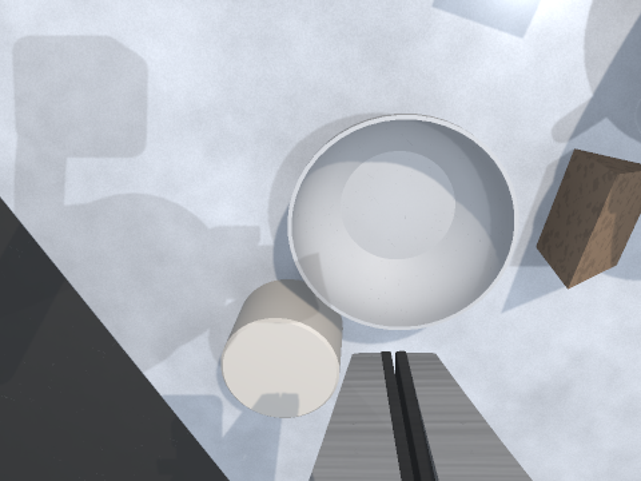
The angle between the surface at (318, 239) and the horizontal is 50°.
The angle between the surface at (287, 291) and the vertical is 0°.
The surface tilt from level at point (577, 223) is 90°.
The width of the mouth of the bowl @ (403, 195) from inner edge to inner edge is 91 mm.
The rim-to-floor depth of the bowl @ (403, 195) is 31 mm.
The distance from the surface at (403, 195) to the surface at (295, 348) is 85 mm.
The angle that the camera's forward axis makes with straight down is 23°.
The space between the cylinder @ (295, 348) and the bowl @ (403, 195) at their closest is 12 mm.
